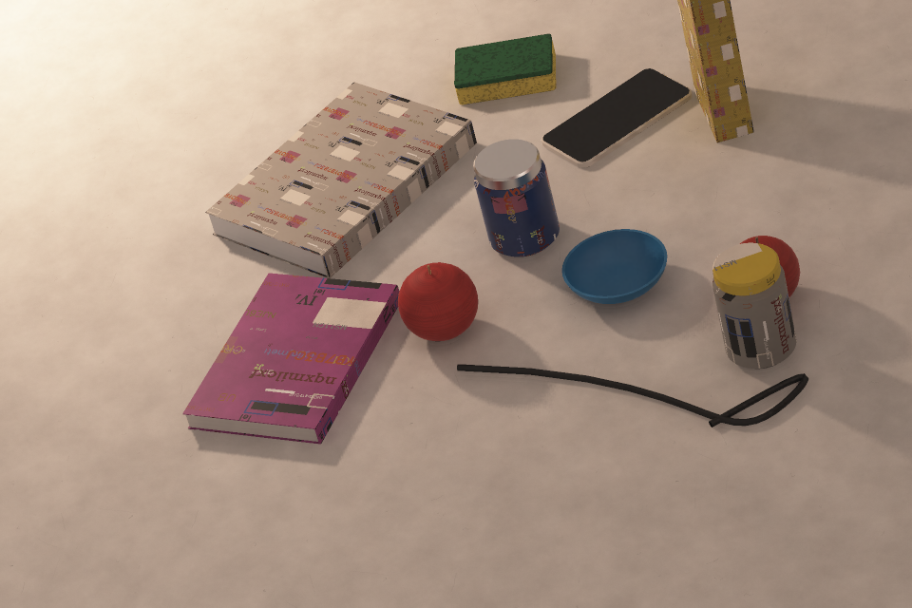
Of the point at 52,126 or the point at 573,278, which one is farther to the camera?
the point at 52,126

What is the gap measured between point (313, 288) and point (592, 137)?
350 millimetres

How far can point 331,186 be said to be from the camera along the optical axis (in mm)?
3238

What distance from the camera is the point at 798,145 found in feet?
10.43

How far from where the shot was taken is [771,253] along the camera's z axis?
9.465 feet

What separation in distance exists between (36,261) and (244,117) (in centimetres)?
29.6

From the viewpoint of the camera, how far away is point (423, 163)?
10.618 ft

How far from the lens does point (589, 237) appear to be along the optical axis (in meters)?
3.09

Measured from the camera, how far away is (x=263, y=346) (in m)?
3.08

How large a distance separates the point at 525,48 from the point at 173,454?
0.65 meters

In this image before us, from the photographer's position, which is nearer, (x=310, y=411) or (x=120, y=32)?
(x=310, y=411)

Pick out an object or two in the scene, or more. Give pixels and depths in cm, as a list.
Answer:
- phone (616, 118): 326.5 cm

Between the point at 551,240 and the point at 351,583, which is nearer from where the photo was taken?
the point at 351,583

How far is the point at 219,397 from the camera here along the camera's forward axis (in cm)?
302.8

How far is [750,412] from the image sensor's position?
9.463ft

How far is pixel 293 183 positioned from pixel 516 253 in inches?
10.98

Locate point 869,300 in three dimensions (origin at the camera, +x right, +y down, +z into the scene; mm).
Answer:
(398, -3, 2971)

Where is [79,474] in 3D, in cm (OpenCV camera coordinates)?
(-36.8, 16.7, 301.5)
